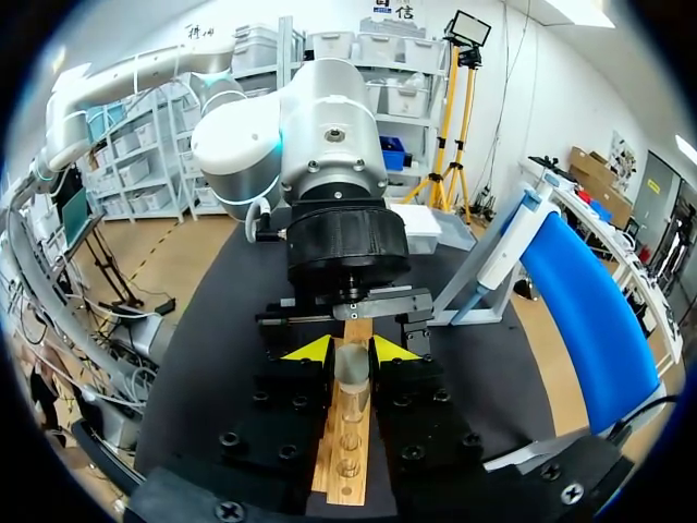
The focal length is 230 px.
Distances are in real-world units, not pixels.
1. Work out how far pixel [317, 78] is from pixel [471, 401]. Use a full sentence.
The segment joining pixel [317, 78] and pixel [471, 401] has a length of 466 mm.
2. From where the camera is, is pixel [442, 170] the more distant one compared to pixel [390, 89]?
yes
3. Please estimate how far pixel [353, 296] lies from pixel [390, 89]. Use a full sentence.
The distance of pixel [353, 296] from pixel [390, 89] is about 1635 mm.
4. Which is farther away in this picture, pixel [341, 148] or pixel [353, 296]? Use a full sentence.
Of pixel [341, 148] and pixel [353, 296], the camera is farther from pixel [341, 148].
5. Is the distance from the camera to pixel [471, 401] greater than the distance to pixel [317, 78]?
yes
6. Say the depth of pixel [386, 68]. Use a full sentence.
The z-distance from the camera to pixel [386, 68] is 1453 mm.
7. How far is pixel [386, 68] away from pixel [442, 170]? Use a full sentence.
Pixel [386, 68] and pixel [442, 170] are 1152 mm apart.
